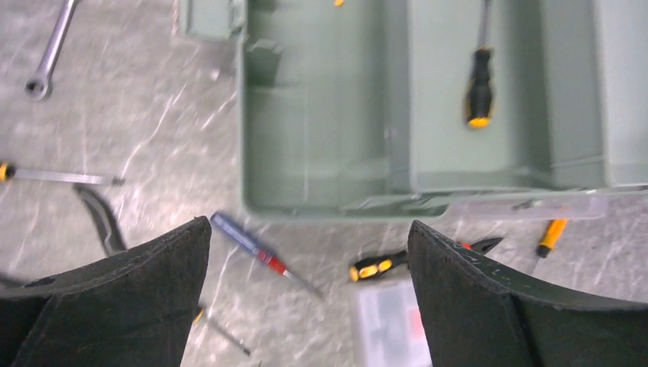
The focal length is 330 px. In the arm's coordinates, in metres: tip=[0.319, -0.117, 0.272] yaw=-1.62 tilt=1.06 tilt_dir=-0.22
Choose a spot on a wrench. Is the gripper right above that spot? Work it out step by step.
Wrench: at (39, 83)
Where the gripper would land: (255, 230)
Offset right in the picture ≈ -0.232 m
Offset up in the picture ≈ 0.148 m
Picture right, in the arm's axes = (cos(yaw), sin(yaw)) = (cos(-1.62), sin(-1.62)) = (-0.049, -0.999)
Picture up, in the arm's axes = (-sin(yaw), cos(yaw)) = (0.999, -0.049)
Move = offset right * picture right + offset up * picture up = -0.232 * (-0.049, -0.999) + 0.148 * (0.999, -0.049) = (0.159, 0.225) m
New position = tip + move = (0.319, -0.117) + (0.159, 0.225) = (0.478, 0.108) m
Length of the move = sqrt(0.159^2 + 0.225^2) = 0.276 m
Lined up (within 0.02 m)? 0.276 >= 0.02, so no
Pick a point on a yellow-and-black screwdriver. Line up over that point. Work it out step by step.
Yellow-and-black screwdriver: at (480, 95)
Where the gripper would land: (255, 230)
Offset right in the picture ≈ 0.196 m
Offset up in the picture ≈ 0.131 m
Picture right, in the arm's axes = (cos(yaw), sin(yaw)) = (cos(-1.62), sin(-1.62)) = (-0.049, -0.999)
Picture up, in the arm's axes = (-sin(yaw), cos(yaw)) = (0.999, -0.049)
Move = offset right * picture right + offset up * picture up = 0.196 * (-0.049, -0.999) + 0.131 * (0.999, -0.049) = (0.121, -0.202) m
New position = tip + move = (0.319, -0.117) + (0.121, -0.202) = (0.440, -0.319) m
Length of the move = sqrt(0.121^2 + (-0.202)^2) = 0.235 m
Lined up to begin with (within 0.02 m)? 0.235 >= 0.02, so no
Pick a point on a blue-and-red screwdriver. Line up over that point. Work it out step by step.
Blue-and-red screwdriver: at (223, 223)
Where the gripper would land: (255, 230)
Offset right in the picture ≈ -0.036 m
Offset up in the picture ≈ 0.006 m
Picture right, in the arm's axes = (cos(yaw), sin(yaw)) = (cos(-1.62), sin(-1.62)) = (-0.049, -0.999)
Picture up, in the arm's axes = (-sin(yaw), cos(yaw)) = (0.999, -0.049)
Move = offset right * picture right + offset up * picture up = -0.036 * (-0.049, -0.999) + 0.006 * (0.999, -0.049) = (0.008, 0.036) m
New position = tip + move = (0.319, -0.117) + (0.008, 0.036) = (0.327, -0.081) m
Length of the move = sqrt(0.008^2 + 0.036^2) = 0.037 m
Lined up to begin with (within 0.02 m)? 0.037 >= 0.02, so no
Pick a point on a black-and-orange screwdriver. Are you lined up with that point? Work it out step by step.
Black-and-orange screwdriver: at (372, 267)
Where the gripper would land: (255, 230)
Offset right in the picture ≈ 0.140 m
Offset up in the picture ≈ -0.043 m
Picture right, in the arm's axes = (cos(yaw), sin(yaw)) = (cos(-1.62), sin(-1.62)) = (-0.049, -0.999)
Picture up, in the arm's axes = (-sin(yaw), cos(yaw)) = (0.999, -0.049)
Move = offset right * picture right + offset up * picture up = 0.140 * (-0.049, -0.999) + (-0.043) * (0.999, -0.049) = (-0.050, -0.138) m
New position = tip + move = (0.319, -0.117) + (-0.050, -0.138) = (0.269, -0.255) m
Length of the move = sqrt((-0.050)^2 + (-0.138)^2) = 0.147 m
Lined up (within 0.02 m)? 0.147 >= 0.02, so no
